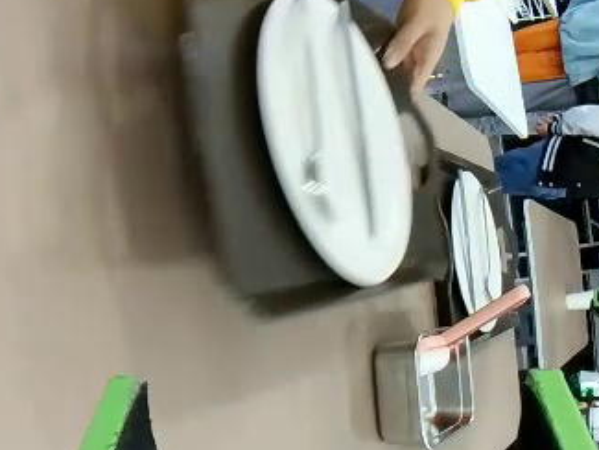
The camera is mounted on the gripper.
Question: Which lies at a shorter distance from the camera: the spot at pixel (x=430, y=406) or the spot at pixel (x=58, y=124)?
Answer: the spot at pixel (x=58, y=124)

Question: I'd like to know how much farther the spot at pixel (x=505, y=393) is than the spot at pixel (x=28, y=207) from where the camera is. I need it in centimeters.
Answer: approximately 78.8 cm

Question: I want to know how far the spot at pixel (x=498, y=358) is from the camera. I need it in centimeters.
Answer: approximately 112.4 cm

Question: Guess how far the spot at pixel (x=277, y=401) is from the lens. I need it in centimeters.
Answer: approximately 54.0 cm

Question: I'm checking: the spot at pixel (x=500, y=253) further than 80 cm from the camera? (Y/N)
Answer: Y

